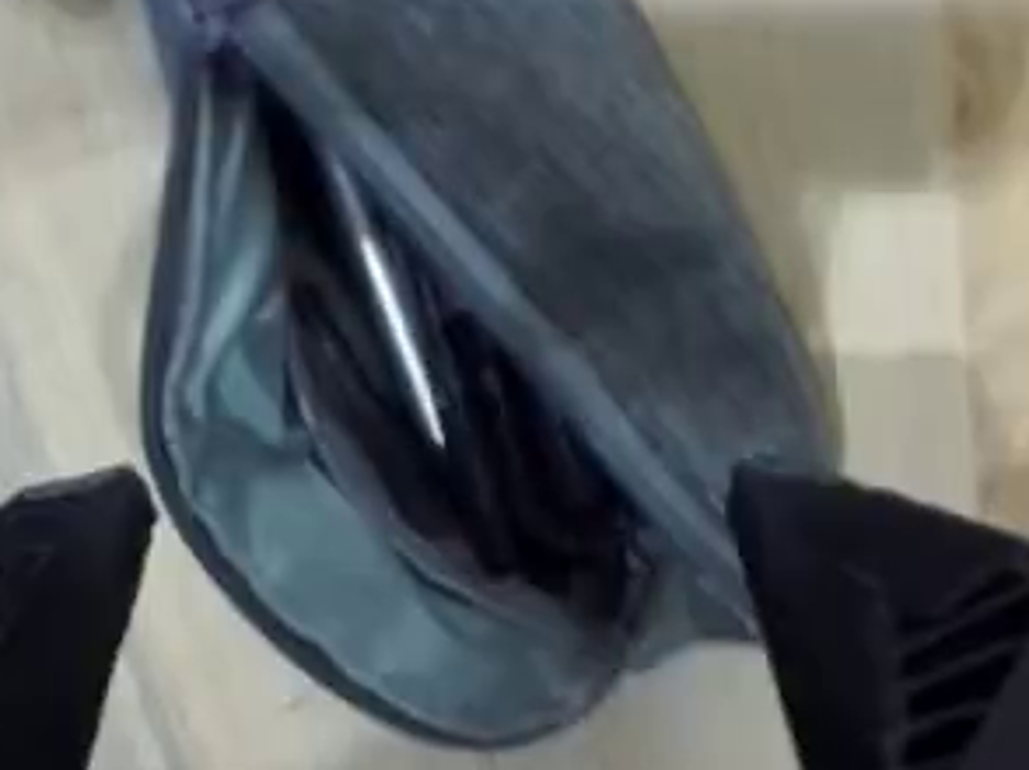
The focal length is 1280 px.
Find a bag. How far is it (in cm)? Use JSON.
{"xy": [442, 148], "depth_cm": 20.8}
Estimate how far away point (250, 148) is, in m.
0.214
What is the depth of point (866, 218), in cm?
28.9
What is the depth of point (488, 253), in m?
0.213
